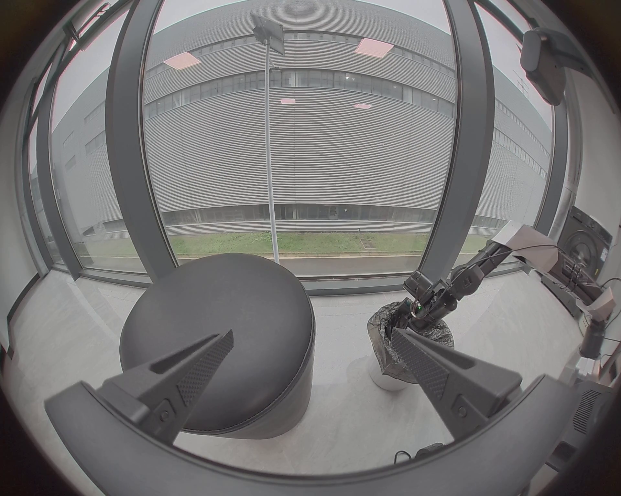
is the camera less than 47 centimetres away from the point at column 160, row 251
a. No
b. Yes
a
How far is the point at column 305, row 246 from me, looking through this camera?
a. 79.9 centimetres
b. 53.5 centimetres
a
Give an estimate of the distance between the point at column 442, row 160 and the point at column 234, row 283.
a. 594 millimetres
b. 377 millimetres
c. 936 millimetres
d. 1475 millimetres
c
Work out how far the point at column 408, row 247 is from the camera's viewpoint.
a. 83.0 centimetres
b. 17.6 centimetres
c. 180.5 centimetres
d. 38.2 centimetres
a
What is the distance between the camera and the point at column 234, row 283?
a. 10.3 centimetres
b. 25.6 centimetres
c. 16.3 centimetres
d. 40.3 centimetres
b
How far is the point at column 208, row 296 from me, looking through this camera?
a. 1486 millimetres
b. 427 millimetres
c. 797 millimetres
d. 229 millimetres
d
